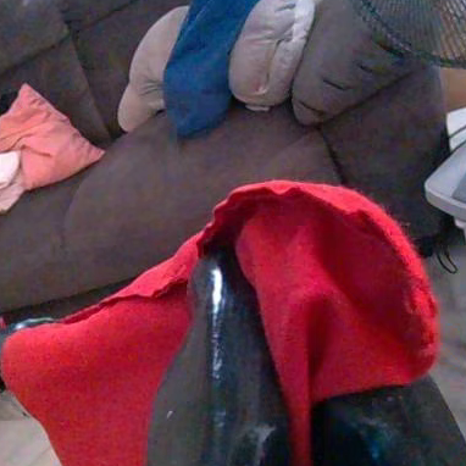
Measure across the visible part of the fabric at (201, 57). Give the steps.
Actual span ~ 12.8 cm
Edges: (173, 49), (228, 66)
Apparent span = sqrt((228 - 173)**2 + (66 - 49)**2) = 58 px
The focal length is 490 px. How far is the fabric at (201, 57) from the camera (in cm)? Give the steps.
Distance = focal length * actual span / apparent span = 490 * 12.8 / 58 = 108.1 cm
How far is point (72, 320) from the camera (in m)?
0.147
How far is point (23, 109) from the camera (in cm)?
143.0
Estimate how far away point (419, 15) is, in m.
0.569
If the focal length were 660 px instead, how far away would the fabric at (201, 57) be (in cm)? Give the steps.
Distance = focal length * actual span / apparent span = 660 * 12.8 / 58 = 145.7 cm
